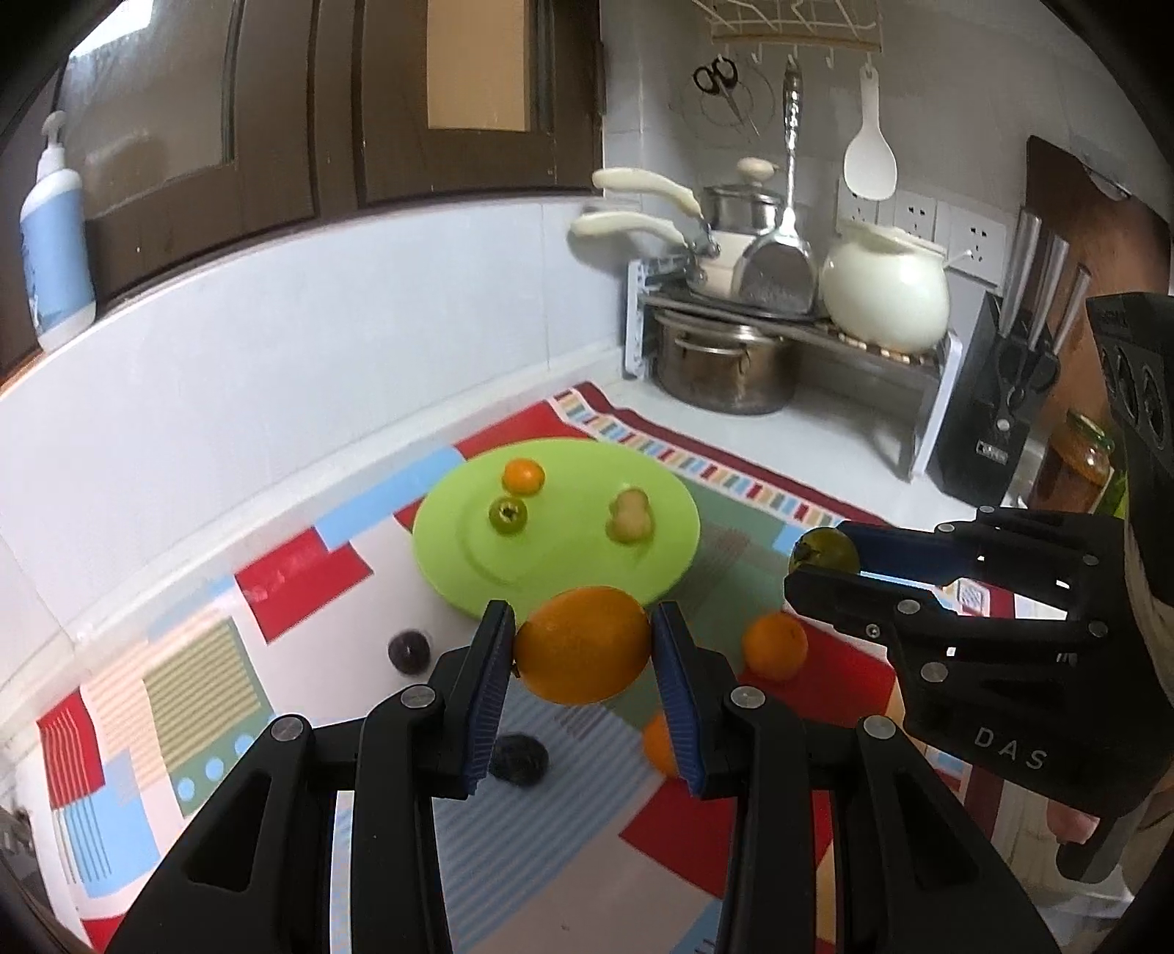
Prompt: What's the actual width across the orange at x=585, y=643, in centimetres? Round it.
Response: Probably around 4 centimetres.

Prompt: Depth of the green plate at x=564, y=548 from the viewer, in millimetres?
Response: Somewhere near 337 millimetres.

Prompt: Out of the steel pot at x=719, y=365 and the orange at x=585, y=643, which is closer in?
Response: The orange, it seems.

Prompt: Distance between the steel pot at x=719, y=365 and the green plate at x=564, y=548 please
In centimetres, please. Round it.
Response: About 30 centimetres, straight-line.

